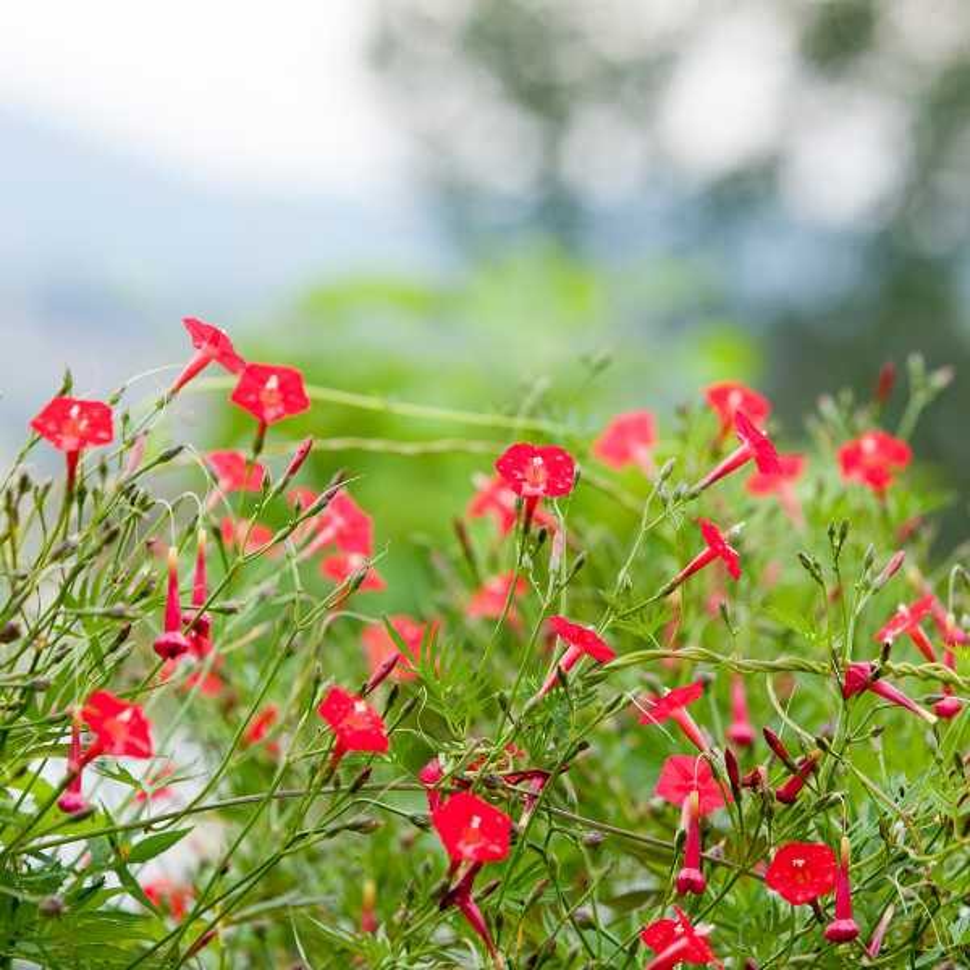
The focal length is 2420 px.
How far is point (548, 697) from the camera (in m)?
0.63
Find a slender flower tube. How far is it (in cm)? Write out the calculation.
Location: (843, 902)
Endpoints: (841, 941), (844, 836)
Size in the image = sqrt((844 - 841)^2 + (941 - 836)^2) = 105 px
Physical size: about 2.7 cm
Depth = focal length * physical size / size in the image = 2420 * 2.7 / 105 = 62.2 cm
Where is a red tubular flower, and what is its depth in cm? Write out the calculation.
Location: (172, 616)
Endpoints: (172, 658), (173, 547)
Size in the image = sqrt((173 - 172)^2 + (658 - 547)^2) = 111 px
Physical size: about 2.8 cm
Depth = focal length * physical size / size in the image = 2420 * 2.8 / 111 = 61.0 cm
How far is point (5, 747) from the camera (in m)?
0.62
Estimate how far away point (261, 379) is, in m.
0.69
